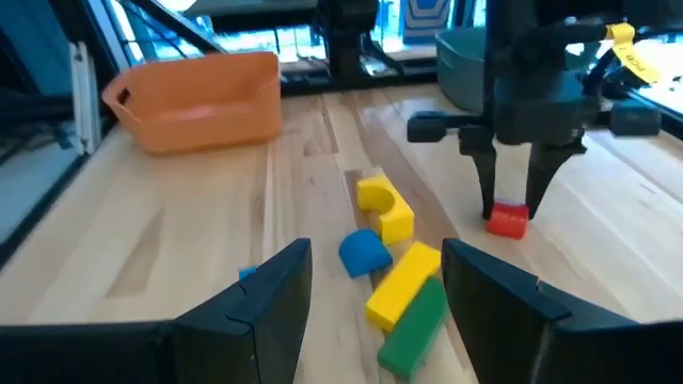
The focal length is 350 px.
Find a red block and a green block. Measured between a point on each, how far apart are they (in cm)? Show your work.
Red block: pixel (508, 220), depth ≈ 30.0 cm
Green block: pixel (407, 347), depth ≈ 22.0 cm
Difference across the image ≈ 12.6 cm
Depth difference = 30.0 − 22.0 = 8.0 cm
Straight-line distance = √(difference across the image² + depth difference²) = √(12.6² + 8.0²) = 14.9 cm
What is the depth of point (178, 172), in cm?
40.8
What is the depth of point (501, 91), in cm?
23.4
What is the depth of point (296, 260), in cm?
8.7
